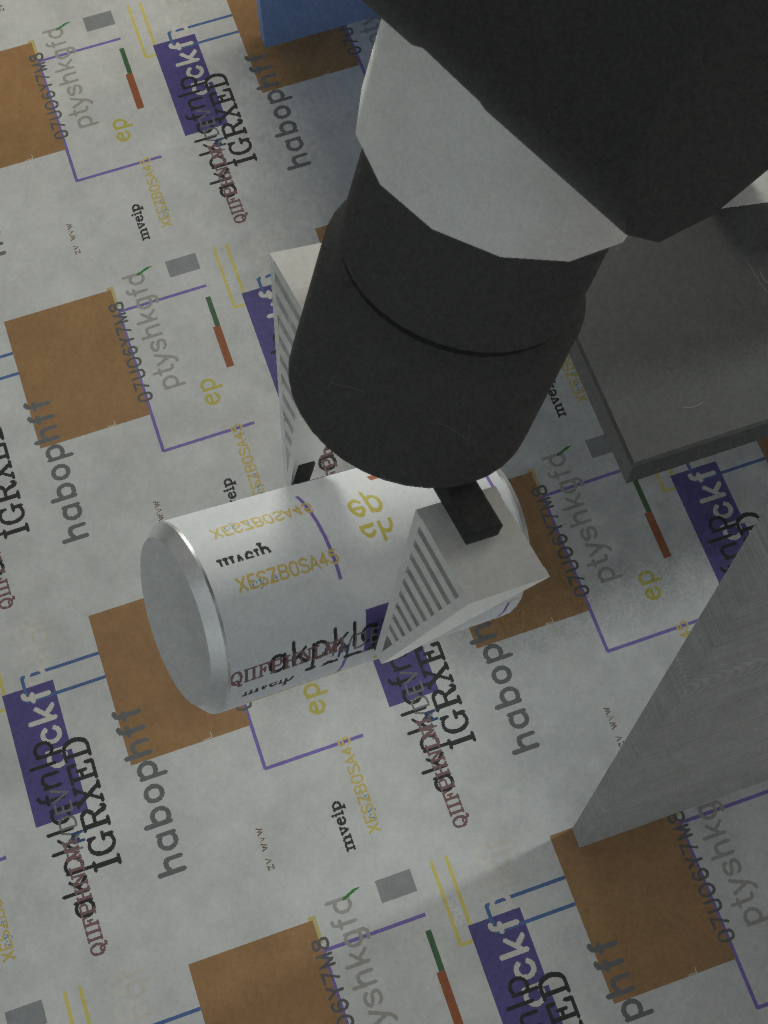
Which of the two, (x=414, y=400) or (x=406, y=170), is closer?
(x=406, y=170)

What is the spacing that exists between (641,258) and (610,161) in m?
0.74

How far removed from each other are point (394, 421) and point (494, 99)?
113 millimetres

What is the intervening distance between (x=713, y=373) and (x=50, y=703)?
2.832 feet

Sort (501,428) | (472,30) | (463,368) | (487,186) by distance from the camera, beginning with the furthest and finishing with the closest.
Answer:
(501,428) → (463,368) → (487,186) → (472,30)

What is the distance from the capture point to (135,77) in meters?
1.86

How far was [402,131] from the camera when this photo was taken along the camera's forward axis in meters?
0.33

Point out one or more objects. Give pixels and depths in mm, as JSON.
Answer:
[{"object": "can", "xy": [284, 584], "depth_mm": 476}]

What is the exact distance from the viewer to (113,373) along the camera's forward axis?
170.2 cm

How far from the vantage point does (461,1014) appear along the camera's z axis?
1440 mm

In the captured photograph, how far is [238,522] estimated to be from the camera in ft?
1.59

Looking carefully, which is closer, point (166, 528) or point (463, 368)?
point (463, 368)

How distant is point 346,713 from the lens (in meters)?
1.55

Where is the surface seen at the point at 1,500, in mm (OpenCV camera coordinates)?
(-419, -13, 1645)

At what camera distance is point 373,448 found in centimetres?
40.7

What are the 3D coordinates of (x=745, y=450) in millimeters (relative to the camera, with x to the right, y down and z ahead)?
(400, -68, 1660)

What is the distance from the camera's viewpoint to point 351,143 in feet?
5.96

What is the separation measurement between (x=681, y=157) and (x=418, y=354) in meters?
0.10
